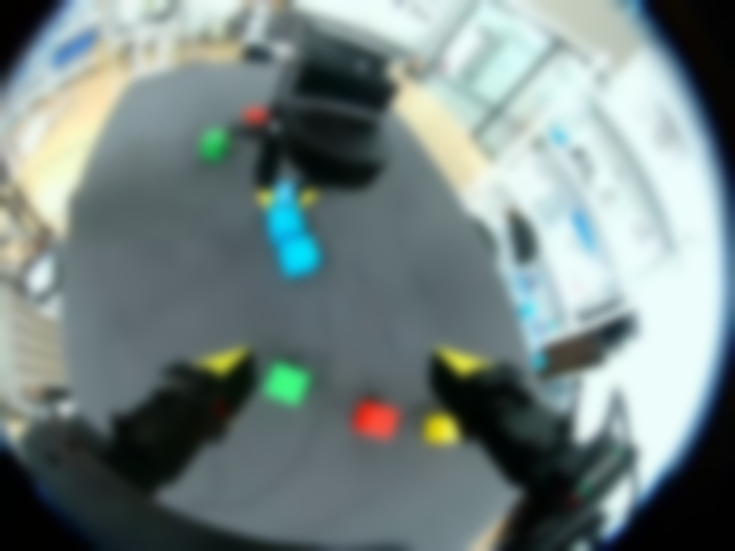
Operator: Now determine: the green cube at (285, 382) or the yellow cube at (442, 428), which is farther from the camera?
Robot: The yellow cube
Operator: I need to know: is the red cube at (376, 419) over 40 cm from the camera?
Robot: No
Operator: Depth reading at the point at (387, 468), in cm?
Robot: ~20 cm
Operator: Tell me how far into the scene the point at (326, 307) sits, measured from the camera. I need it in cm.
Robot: ~25 cm
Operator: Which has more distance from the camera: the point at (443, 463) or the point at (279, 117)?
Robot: The point at (443, 463)
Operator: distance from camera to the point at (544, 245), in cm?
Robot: ~106 cm
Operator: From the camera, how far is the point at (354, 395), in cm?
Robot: ~22 cm
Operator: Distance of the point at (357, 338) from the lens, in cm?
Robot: ~25 cm
